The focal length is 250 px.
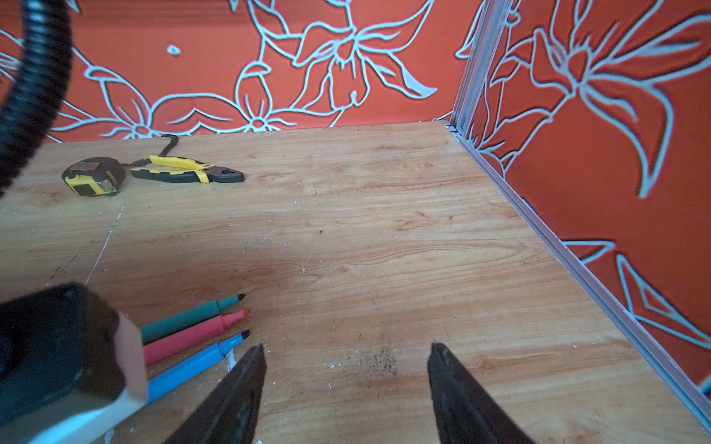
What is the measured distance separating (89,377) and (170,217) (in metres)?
0.33

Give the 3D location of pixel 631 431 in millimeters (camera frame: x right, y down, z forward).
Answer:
(221, 157, 193)

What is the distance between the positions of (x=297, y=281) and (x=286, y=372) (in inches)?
3.36

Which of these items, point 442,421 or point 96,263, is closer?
point 442,421

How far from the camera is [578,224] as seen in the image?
1.177 feet

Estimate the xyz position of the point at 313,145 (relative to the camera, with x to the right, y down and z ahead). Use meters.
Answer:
(-0.064, -0.126, 0.480)

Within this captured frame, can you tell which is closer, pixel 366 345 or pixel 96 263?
pixel 366 345

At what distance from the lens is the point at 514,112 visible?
0.45m

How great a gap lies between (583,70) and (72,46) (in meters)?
0.50

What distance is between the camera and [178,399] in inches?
8.11

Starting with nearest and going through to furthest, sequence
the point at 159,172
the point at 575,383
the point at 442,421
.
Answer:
the point at 442,421, the point at 575,383, the point at 159,172

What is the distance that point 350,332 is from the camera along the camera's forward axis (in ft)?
0.79

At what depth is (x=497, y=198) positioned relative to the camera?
0.38 m

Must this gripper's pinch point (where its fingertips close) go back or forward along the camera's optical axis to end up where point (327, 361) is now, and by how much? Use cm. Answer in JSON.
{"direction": "forward", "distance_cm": 13.0}

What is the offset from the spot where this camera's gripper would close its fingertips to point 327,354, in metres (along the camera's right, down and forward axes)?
(-0.017, 0.070, 0.134)

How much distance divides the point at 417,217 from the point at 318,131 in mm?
287

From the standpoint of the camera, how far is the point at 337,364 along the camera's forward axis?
0.731ft

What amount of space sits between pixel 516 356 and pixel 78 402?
0.29 m

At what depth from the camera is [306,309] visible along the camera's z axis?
10.11 inches

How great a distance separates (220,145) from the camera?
0.48 metres

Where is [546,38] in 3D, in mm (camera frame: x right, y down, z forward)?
(306, -254, 381)

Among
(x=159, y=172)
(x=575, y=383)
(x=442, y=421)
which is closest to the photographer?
(x=442, y=421)

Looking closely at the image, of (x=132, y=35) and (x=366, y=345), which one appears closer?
(x=366, y=345)

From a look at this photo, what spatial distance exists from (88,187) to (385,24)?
541mm

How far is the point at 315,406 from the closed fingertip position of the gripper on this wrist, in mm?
146

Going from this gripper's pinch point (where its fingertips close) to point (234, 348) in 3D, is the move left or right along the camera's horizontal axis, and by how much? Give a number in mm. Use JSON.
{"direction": "left", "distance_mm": 104}

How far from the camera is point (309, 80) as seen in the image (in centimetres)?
50.0
